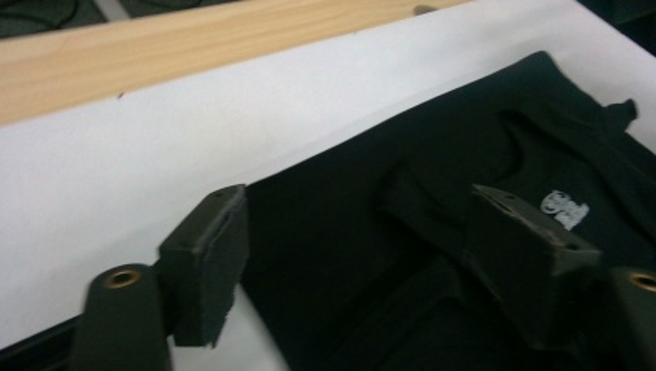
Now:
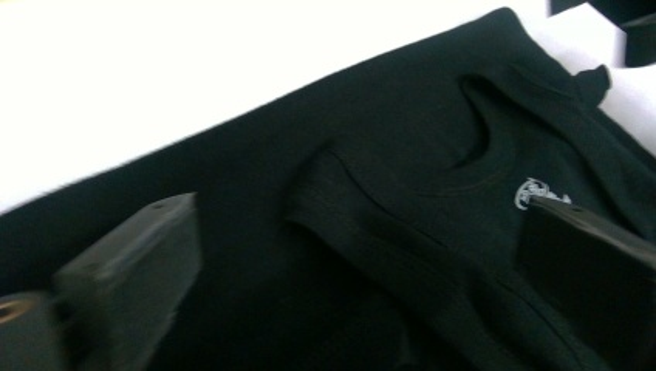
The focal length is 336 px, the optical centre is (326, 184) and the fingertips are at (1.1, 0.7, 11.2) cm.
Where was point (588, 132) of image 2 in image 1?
[606, 155]
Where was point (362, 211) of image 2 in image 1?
[429, 206]
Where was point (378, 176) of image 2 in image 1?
[437, 186]
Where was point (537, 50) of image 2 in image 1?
[571, 87]
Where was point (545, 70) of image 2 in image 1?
[576, 104]
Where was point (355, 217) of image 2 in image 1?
[424, 210]
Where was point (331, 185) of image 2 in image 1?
[407, 189]
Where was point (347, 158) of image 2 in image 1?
[415, 172]
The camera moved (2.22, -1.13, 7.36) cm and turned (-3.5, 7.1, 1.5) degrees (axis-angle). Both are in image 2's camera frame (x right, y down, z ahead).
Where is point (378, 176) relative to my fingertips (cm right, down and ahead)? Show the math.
Same point in image 1: (437, 186)
Lens distortion: small, but the point shifts too little to triangulate reliably
Depth by eye ≈ 16.3 cm
Right of the camera = (x − centre x) × depth / focal length = (378 − 326) × 16.3 / 336 = 2.5 cm
Down from the camera = (y − centre y) × depth / focal length = (176 − 184) × 16.3 / 336 = -0.4 cm
From the fingertips = (right, down, depth) − fingertips = (2.5, -0.4, 16.3) − (1.1, 0.7, 11.2) = (1.4, -1.1, 5.1) cm
Would the fingertips close on that exact spot? no
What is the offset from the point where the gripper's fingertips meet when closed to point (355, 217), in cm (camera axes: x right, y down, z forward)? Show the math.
Same point in image 1: (424, 210)
Lens distortion: small
Corrected for the turn = (424, 210) rotated by (3.5, -7.1, -1.5) degrees = (380, 187)
Parallax in y = 187 − 217 = -30 px
Pixels from centre = 187 − 184 = 3 px
Depth = (focal length × move down − pixels from centre × move ahead) / parallax = (336 × (-1.13) − 3 × 7.36) / (-30) = (-379.68 − 22.08) / (-30) = -401.76 / (-30) = 13.4 cm
Right of the camera = (x − centre x) × depth / focal length = (355 − 326) × 13.4 / 336 = 1.2 cm
Down from the camera = (y − centre y) × depth / focal length = (217 − 184) × 13.4 / 336 = 1.3 cm
From the fingertips = (right, down, depth) − fingertips = (1.2, 1.3, 13.4) − (1.1, 0.7, 11.2) = (0.1, 0.6, 2.2) cm
Would the fingertips close on that exact spot? no
